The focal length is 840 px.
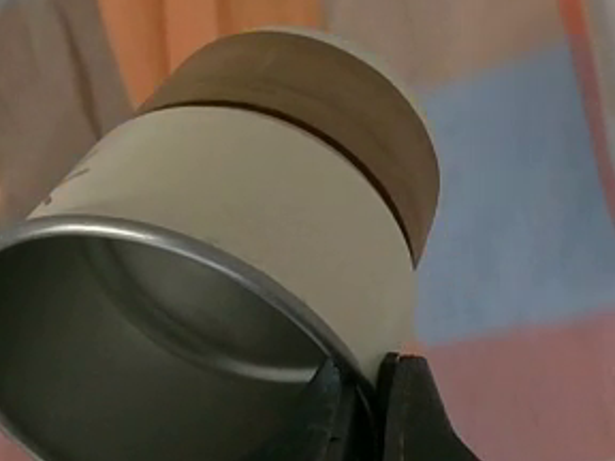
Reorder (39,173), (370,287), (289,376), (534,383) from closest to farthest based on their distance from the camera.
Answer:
(370,287) → (289,376) → (534,383) → (39,173)

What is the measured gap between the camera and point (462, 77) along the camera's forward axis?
1.072ft

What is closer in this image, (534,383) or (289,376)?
(289,376)

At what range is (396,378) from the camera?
0.424ft

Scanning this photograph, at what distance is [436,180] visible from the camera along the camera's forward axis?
0.17 meters

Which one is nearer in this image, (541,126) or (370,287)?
(370,287)

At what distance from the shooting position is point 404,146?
6.18 inches

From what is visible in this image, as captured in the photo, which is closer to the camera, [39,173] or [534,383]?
[534,383]

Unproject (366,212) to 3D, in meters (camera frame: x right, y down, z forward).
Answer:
(0.010, -0.003, 0.143)

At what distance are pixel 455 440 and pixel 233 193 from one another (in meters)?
0.05

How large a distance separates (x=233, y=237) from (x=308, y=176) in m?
0.02

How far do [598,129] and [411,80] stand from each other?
0.08 meters

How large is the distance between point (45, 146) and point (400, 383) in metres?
0.33

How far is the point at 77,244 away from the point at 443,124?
0.20 m

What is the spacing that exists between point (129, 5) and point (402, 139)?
0.26 metres

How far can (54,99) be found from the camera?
1.356 ft

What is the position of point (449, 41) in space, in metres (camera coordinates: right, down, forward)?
(0.056, -0.074, 0.326)

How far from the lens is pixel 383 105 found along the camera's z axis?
156 mm

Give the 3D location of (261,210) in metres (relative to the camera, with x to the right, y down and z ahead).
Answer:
(-0.007, -0.003, 0.129)

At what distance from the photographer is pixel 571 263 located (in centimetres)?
32.1

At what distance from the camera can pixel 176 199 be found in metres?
0.13

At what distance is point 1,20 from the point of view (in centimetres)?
41.7

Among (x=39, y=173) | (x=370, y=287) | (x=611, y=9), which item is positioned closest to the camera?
(x=370, y=287)
